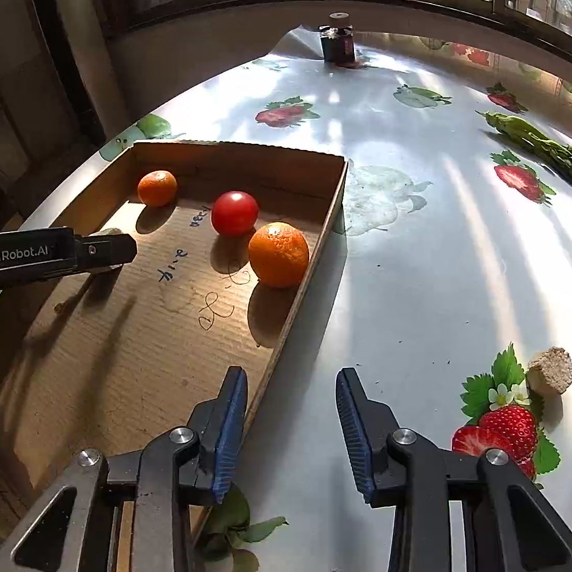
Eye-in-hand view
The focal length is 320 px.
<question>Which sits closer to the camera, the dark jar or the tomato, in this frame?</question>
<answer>tomato</answer>
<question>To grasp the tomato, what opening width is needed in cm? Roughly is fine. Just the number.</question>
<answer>3</answer>
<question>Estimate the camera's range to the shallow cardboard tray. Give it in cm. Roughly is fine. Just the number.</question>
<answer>17</answer>
